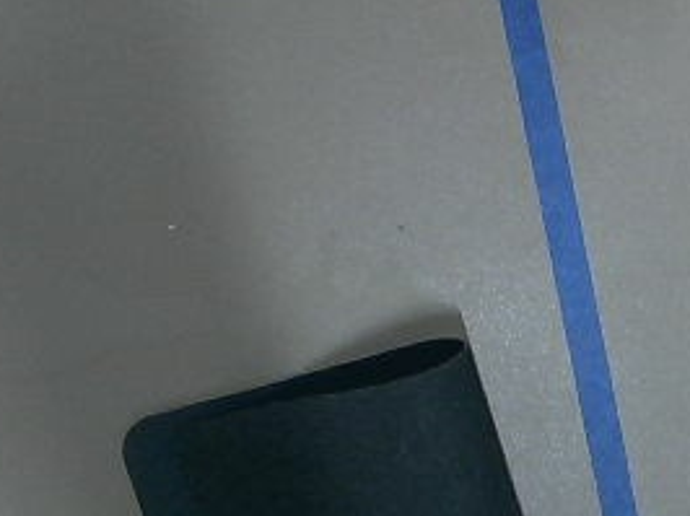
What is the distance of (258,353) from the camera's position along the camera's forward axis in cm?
34.2

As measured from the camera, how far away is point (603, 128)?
0.322 metres

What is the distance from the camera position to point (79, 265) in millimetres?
337

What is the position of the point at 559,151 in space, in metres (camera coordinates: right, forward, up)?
(0.058, 0.324, 0.029)

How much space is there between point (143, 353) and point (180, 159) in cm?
5.7

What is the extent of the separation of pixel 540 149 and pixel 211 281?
0.322 ft

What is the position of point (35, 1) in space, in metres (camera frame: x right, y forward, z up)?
(-0.083, 0.319, 0.069)

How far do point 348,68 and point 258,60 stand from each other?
0.081ft

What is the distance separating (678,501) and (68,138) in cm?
20.0

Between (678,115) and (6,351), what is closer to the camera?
(678,115)

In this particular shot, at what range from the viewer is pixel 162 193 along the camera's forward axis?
0.331 metres

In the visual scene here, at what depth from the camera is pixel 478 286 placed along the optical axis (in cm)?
33.4

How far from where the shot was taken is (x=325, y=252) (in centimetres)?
33.3

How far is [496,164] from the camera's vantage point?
0.325m

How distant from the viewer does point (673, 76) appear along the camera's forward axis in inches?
12.49

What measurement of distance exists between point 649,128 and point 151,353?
0.152 meters

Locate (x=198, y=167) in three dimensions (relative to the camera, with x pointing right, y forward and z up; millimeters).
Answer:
(-40, 329, 25)

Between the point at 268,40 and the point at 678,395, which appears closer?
the point at 268,40

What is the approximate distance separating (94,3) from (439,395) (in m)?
0.139

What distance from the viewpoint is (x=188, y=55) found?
32.1 centimetres
